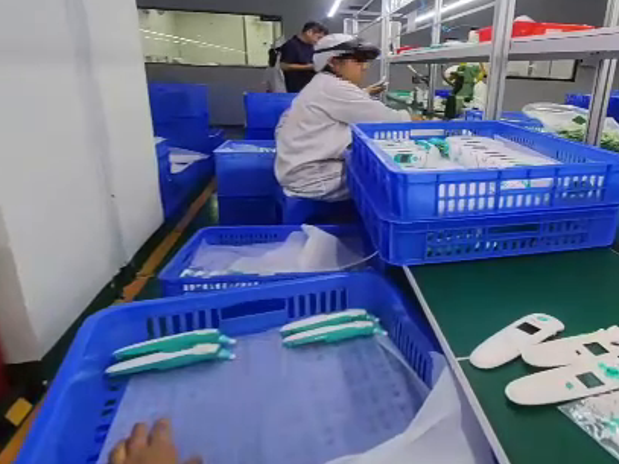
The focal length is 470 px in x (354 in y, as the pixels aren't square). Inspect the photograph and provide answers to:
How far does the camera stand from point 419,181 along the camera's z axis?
549mm

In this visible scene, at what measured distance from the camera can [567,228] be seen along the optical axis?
608 mm

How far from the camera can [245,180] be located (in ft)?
4.29

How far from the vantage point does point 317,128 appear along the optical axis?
1.11 metres

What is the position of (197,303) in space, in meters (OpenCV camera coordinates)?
(-0.122, 0.104, 0.635)

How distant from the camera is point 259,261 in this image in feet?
3.42

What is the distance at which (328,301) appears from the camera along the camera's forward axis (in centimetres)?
68.8

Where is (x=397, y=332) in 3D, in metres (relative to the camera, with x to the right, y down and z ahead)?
(0.115, 0.168, 0.630)

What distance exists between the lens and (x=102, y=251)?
105.3 cm

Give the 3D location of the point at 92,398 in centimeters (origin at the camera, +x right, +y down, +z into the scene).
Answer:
(-18.6, 19.4, 54.5)

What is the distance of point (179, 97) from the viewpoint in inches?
58.12

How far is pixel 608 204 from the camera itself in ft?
1.93
